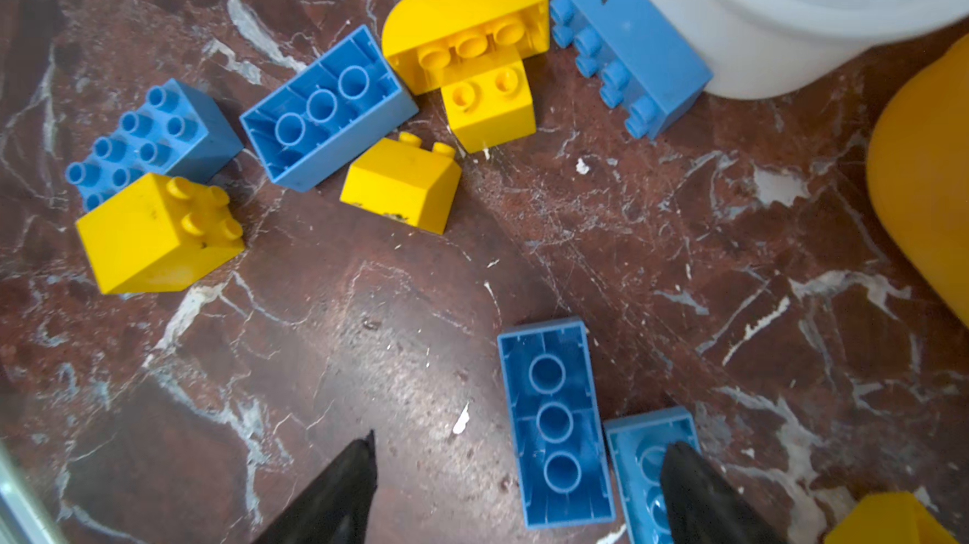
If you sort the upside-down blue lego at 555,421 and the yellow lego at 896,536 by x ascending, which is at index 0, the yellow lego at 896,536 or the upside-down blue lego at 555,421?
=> the upside-down blue lego
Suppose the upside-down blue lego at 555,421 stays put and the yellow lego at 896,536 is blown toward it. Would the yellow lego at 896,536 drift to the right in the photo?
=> no
